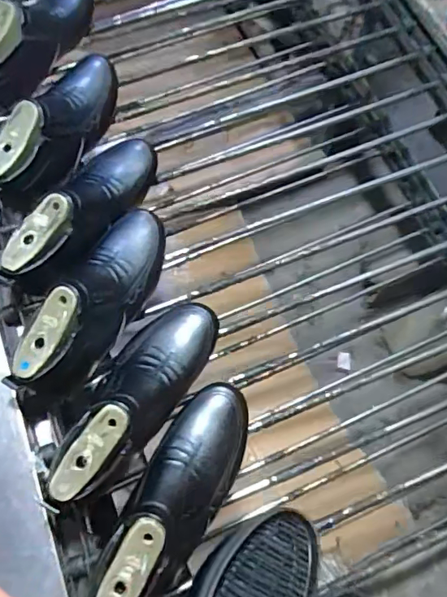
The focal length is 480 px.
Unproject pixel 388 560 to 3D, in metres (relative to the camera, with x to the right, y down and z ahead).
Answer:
(0.196, 0.314, 0.587)

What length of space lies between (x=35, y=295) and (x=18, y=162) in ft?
0.621

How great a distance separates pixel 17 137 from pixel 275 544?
60.8 cm

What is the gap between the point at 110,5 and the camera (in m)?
1.373

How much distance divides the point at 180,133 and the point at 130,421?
2.928 ft

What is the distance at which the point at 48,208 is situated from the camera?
605 millimetres

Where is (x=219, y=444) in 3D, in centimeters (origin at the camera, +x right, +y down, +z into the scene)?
(-0.5, 17.0, 56.6)

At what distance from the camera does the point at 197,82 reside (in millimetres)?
1184

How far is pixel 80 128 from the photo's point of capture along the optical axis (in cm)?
72.6

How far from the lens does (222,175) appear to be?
137.1cm

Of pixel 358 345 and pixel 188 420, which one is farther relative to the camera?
pixel 358 345

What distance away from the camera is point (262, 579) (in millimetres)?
499

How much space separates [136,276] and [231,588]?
1.228 ft

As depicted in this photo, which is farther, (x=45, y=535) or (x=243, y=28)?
(x=243, y=28)

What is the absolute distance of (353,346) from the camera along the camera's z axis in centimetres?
138.9

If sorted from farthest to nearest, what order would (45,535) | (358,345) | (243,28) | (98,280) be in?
1. (358,345)
2. (243,28)
3. (98,280)
4. (45,535)

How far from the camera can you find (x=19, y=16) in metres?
0.743

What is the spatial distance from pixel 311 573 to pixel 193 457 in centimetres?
17.2

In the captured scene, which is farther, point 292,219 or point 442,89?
point 292,219

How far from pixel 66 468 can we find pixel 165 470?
103 mm

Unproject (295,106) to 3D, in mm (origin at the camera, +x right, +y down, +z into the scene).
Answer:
(192, -514, 1293)

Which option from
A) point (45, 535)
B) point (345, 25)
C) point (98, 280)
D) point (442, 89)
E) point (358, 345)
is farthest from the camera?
point (358, 345)

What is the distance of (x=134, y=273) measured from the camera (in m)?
0.641
